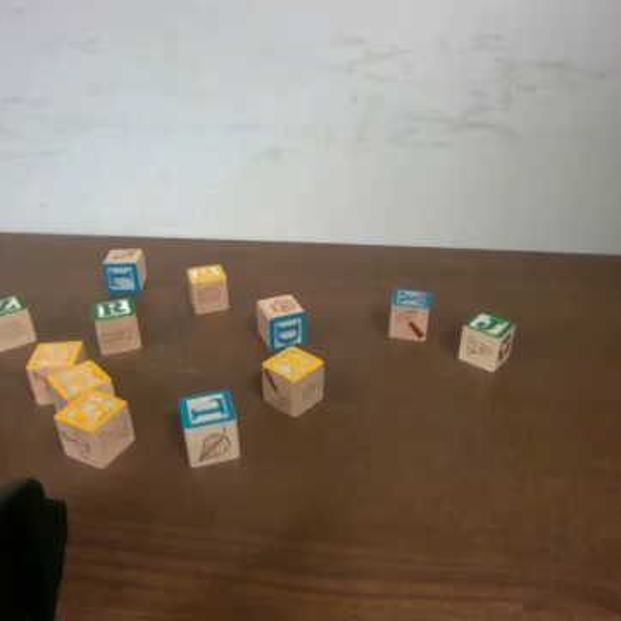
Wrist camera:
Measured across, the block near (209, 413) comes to 29 millimeters.
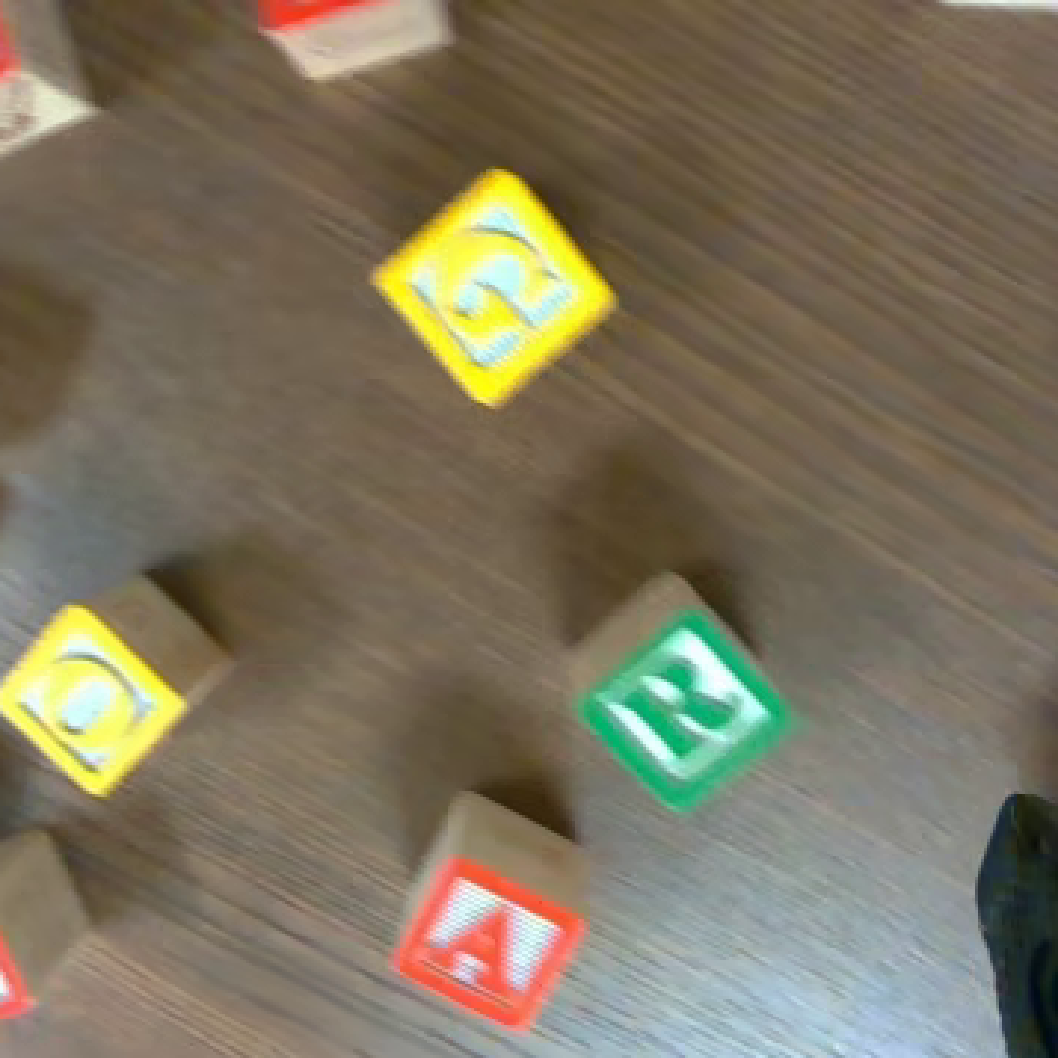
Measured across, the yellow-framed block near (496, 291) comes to 31 millimeters.
